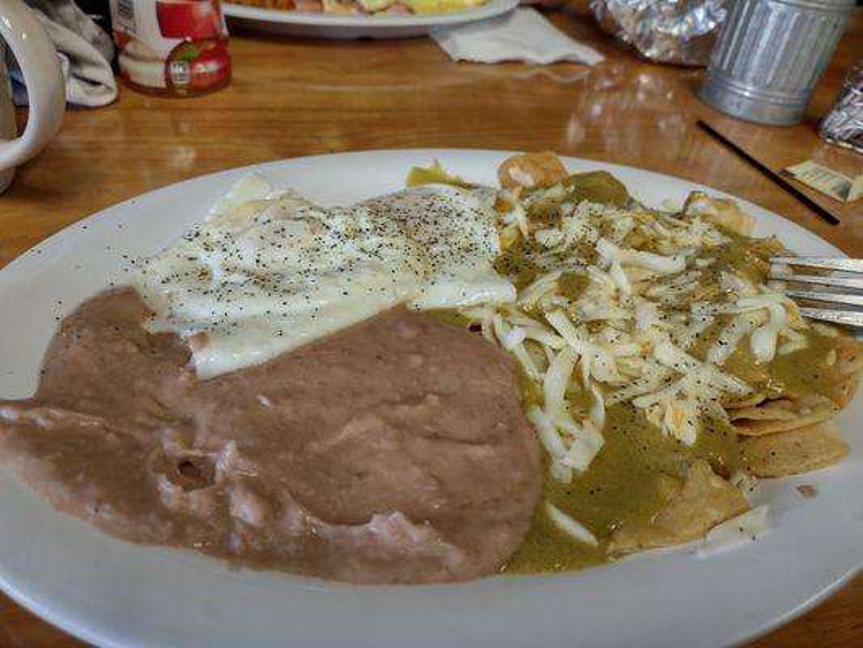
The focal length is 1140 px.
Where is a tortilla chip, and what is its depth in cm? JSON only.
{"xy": [684, 514], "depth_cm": 37.4}
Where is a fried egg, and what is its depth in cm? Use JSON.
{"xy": [316, 269], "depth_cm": 43.0}
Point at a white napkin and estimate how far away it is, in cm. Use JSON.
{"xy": [514, 41], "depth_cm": 70.1}
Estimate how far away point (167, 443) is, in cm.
37.3
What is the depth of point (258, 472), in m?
0.369
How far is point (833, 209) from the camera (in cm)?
56.6
